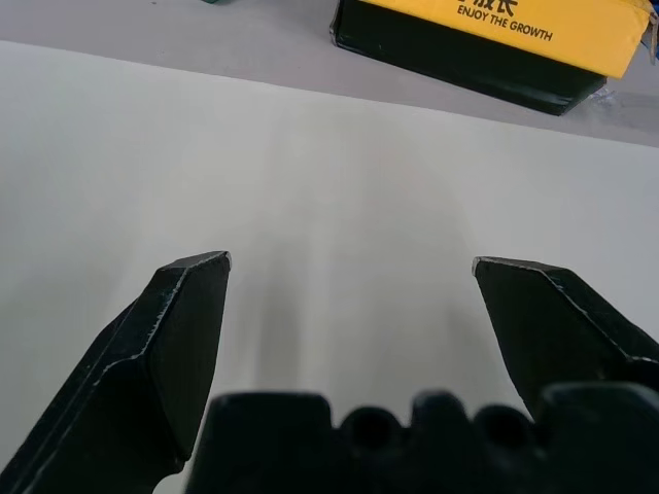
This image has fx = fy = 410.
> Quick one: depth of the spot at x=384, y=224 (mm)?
I'd say 172 millimetres.
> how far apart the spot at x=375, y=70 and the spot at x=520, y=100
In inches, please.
They're about 3.7 inches apart.
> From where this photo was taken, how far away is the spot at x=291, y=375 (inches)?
Depth: 5.0 inches.
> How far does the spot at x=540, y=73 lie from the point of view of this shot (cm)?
I'd estimate 24.2 centimetres.
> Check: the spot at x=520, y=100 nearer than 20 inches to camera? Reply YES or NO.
YES
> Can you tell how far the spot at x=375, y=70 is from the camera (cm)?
That's 25.8 centimetres.
